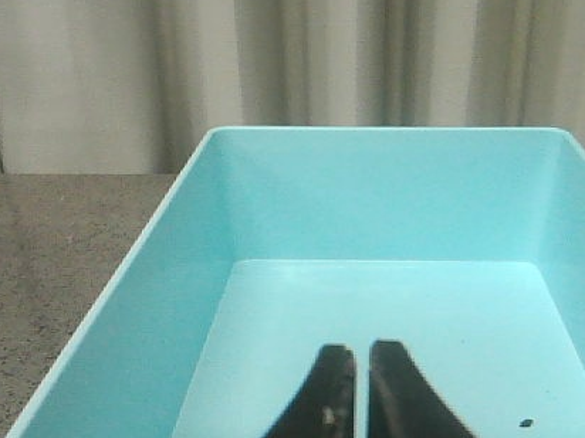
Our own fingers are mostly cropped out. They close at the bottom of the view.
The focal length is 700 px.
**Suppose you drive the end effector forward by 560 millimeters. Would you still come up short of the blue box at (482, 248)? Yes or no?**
no

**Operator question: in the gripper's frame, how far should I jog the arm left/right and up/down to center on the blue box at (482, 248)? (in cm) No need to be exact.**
9 centimeters to the right / 11 centimeters down

